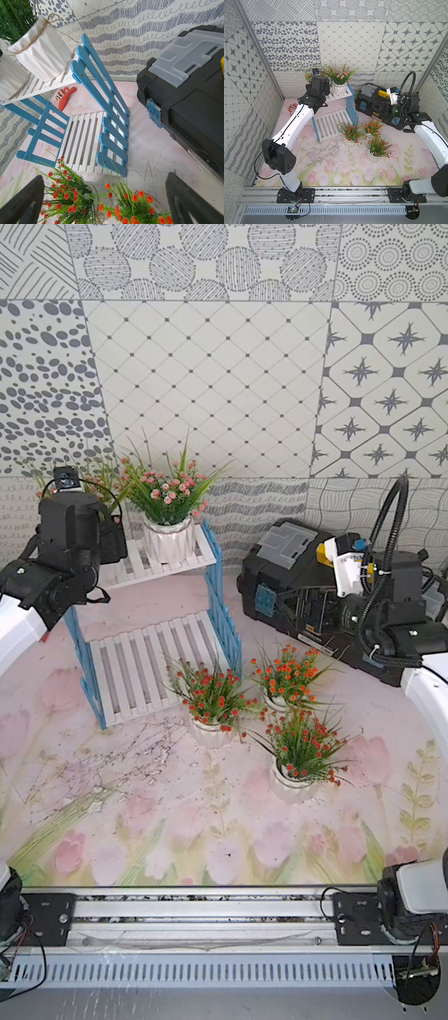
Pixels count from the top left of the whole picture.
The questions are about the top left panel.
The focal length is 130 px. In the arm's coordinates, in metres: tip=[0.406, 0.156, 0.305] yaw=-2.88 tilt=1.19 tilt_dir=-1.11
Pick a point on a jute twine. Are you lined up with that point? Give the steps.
Jute twine: at (47, 22)
Going straight down, the gripper lands at: (144, 201)
Gap right in the image ≈ -0.083 m
Gap up in the image ≈ 0.231 m
Image right, in the arm's axes = (cos(yaw), sin(yaw)) = (cos(-2.88), sin(-2.88)) = (-0.966, -0.259)
Image up, in the arm's axes = (-sin(yaw), cos(yaw)) = (0.259, -0.966)
Move = gap right × image right + gap up × image up = -0.083 × (-0.966, -0.259) + 0.231 × (0.259, -0.966) = (0.140, -0.202) m
Goal = tip + move = (0.406, 0.156) + (0.140, -0.202) = (0.546, -0.046) m
Length of the move = √(0.140² + (-0.202)²) = 0.246 m
Lined up (within 0.02 m)? 0.246 ≥ 0.02, so no
